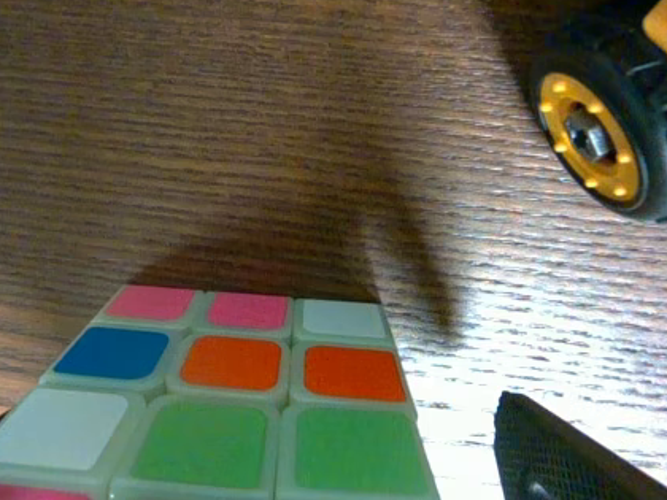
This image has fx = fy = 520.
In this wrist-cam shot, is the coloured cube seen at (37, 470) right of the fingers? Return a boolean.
false
